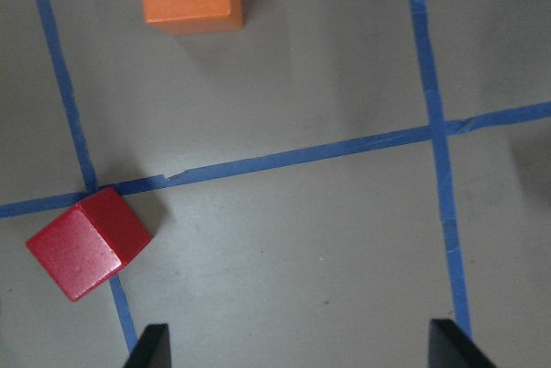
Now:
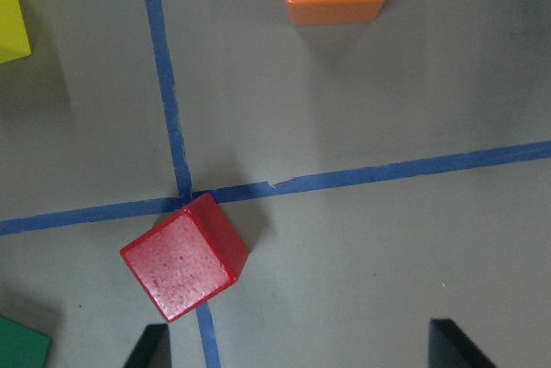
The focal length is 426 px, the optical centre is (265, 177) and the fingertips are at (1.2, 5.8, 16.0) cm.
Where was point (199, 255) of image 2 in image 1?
[92, 244]
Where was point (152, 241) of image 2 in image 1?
[52, 233]
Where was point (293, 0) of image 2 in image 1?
[152, 20]
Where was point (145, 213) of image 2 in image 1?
[58, 206]
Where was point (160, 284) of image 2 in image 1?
[63, 269]
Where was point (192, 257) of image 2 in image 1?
[86, 246]
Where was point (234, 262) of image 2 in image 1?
[131, 247]
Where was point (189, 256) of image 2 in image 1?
[84, 245]
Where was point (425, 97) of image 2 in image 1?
[293, 95]
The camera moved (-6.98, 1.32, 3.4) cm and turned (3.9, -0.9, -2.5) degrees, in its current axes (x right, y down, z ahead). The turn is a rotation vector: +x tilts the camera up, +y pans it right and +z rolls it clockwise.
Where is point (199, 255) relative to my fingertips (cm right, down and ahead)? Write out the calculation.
In image 1: (92, 244)
Lens distortion: small
Corrected for the turn = (92, 244) rotated by (-3.9, 0.9, 2.5) degrees = (94, 266)
Disparity in x = 94 − 199 = -105 px
Pixels from centre = 94 − 265 = -171 px
Depth = (focal length × move right − pixels from centre × move ahead) ÷ disparity = (426 × (-6.98) − (-171) × 3.4) ÷ (-105) = (-2973.48 − (-581.4)) ÷ (-105) = -2392.08 ÷ (-105) = 22.8 cm
Right of the camera = (x − centre x) × depth ÷ focal length = (199 − 265) × 22.8 ÷ 426 = -3.5 cm
Down from the camera = (y − centre y) × depth ÷ focal length = (255 − 177) × 22.8 ÷ 426 = 4.2 cm
From the fingertips = (right, down, depth) − fingertips = (-3.5, 4.2, 22.8) − (1.2, 5.8, 16.0) = (-4.7, -1.6, 6.8) cm
Would the fingertips close on that exact spot? no
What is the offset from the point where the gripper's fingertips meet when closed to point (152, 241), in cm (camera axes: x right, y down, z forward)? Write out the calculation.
In image 1: (52, 233)
Lens distortion: small
Corrected for the turn = (52, 233) rotated by (-3.9, 0.9, 2.5) degrees = (55, 253)
Disparity in x = 55 − 152 = -97 px
Pixels from centre = 55 − 265 = -210 px
Depth = (focal length × move right − pixels from centre × move ahead) ÷ disparity = (426 × (-6.98) − (-210) × 3.4) ÷ (-97) = (-2973.48 − (-714)) ÷ (-97) = -2259.48 ÷ (-97) = 23.3 cm
Right of the camera = (x − centre x) × depth ÷ focal length = (152 − 265) × 23.3 ÷ 426 = -6.2 cm
Down from the camera = (y − centre y) × depth ÷ focal length = (241 − 177) × 23.3 ÷ 426 = 3.5 cm
From the fingertips = (right, down, depth) − fingertips = (-6.2, 3.5, 23.3) − (1.2, 5.8, 16.0) = (-7.4, -2.3, 7.3) cm
Would the fingertips close on that exact spot? no
